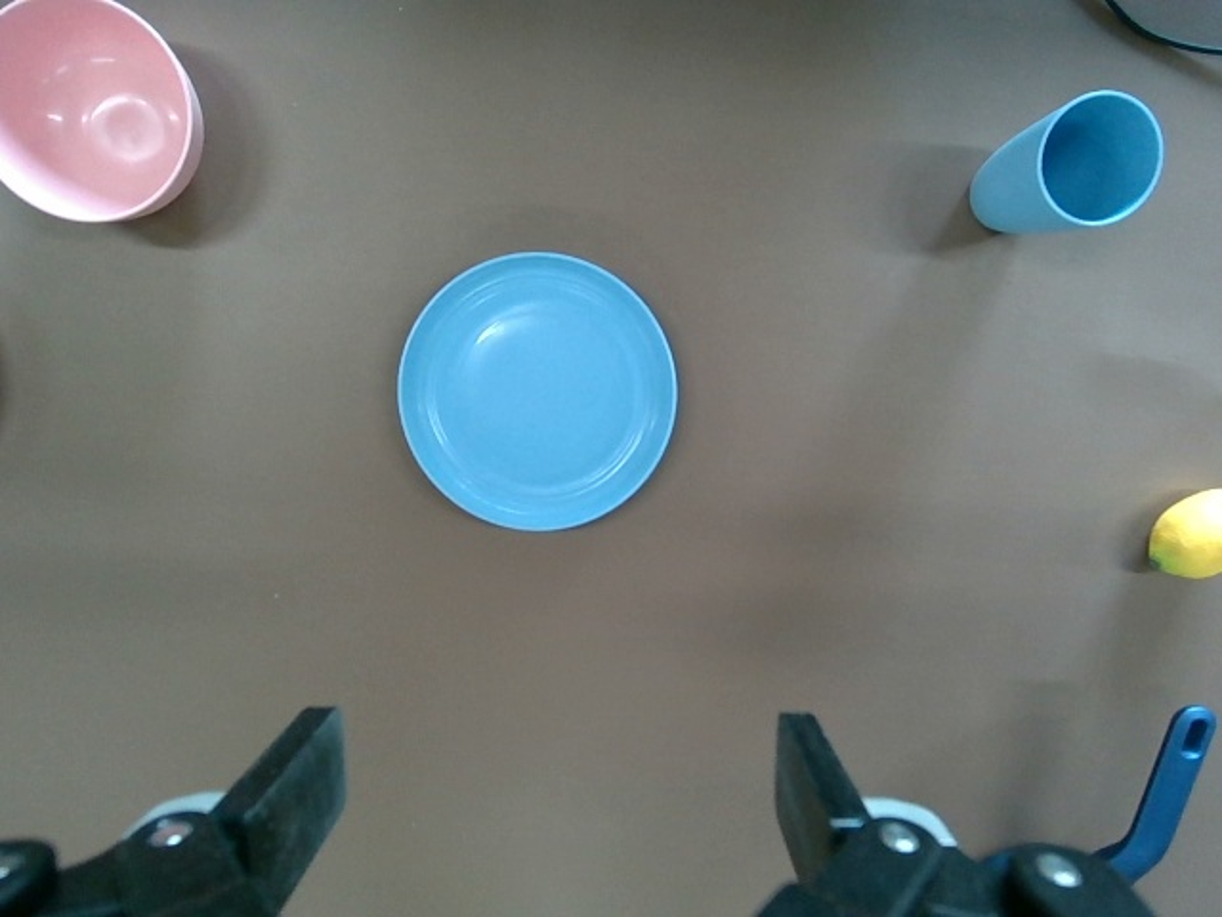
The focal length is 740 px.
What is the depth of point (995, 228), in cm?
53.8
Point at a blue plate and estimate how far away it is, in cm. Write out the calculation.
Location: (537, 371)
Endpoints: (537, 253), (537, 530)
Size in pixels = 530 - 253 = 277 px
Real size ≈ 20.0 cm
Distance from the camera = focal length × real size / size in pixels = 740 × 20.0 / 277 = 53.4 cm
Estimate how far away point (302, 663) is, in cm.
57.4
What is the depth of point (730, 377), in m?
0.56
